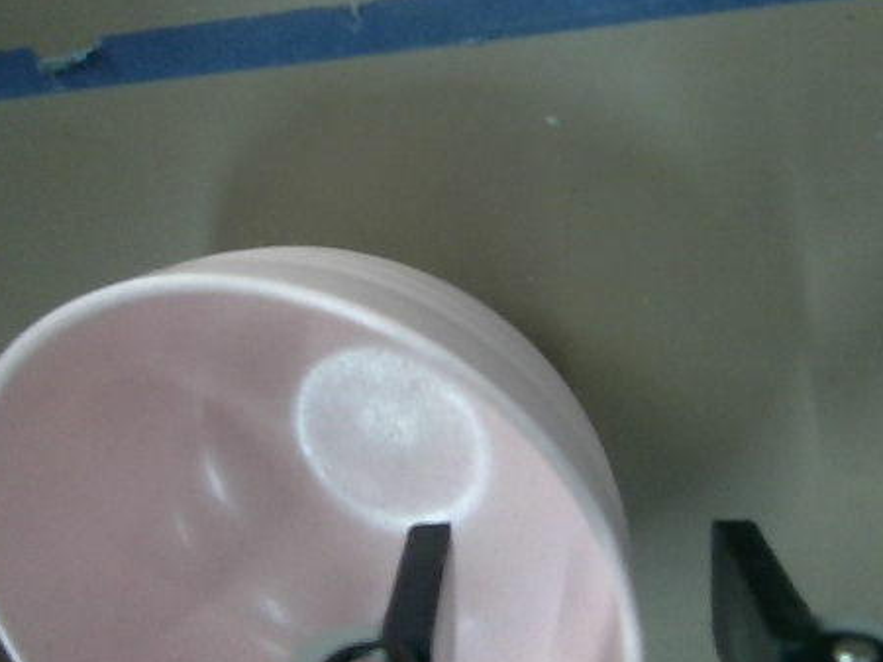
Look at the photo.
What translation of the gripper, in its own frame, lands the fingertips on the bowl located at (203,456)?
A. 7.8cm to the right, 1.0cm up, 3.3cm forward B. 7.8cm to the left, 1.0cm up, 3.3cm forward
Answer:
B. 7.8cm to the left, 1.0cm up, 3.3cm forward
